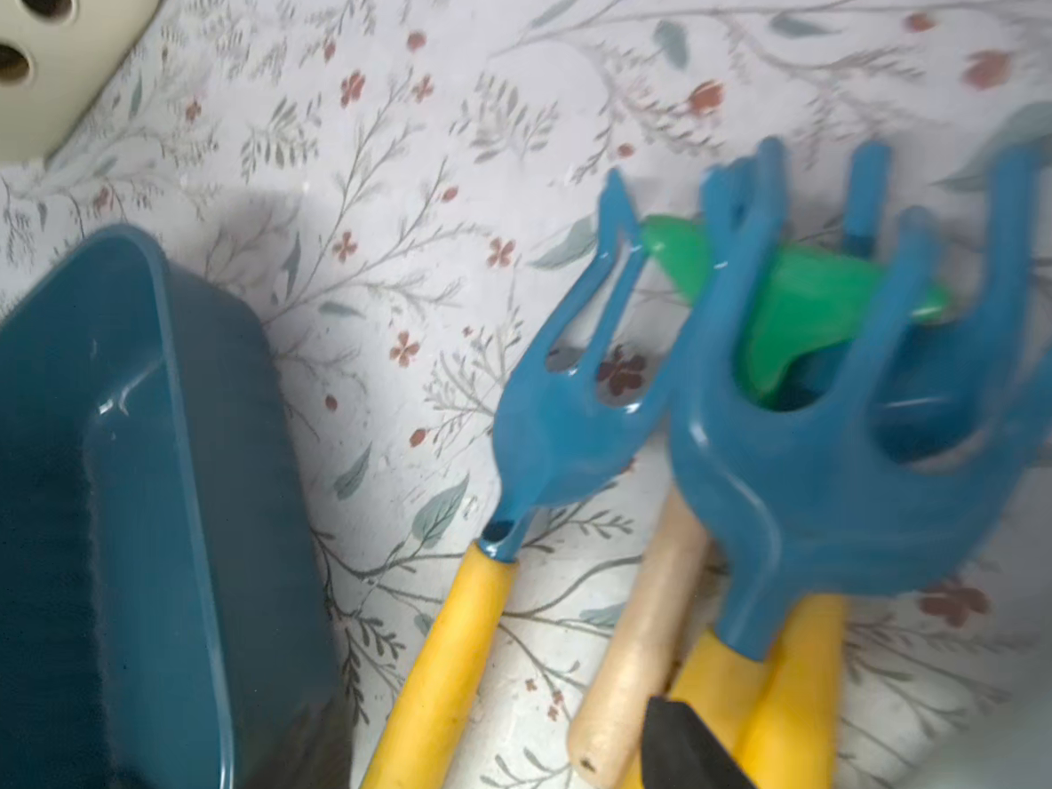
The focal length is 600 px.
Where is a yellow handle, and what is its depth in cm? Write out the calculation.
Location: (426, 722)
Endpoints: (400, 693), (466, 721)
Span in the image = √((466 - 400)² + (721 - 693)²) = 72 px
Physical span ≈ 2.2 cm
Depth = focal length × physical span / span in the image = 600 × 2.2 / 72 = 18.3 cm
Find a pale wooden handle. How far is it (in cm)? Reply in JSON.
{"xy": [603, 737], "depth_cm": 16.7}
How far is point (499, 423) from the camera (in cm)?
20.2
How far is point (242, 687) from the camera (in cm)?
17.9
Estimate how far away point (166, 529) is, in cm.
29.4
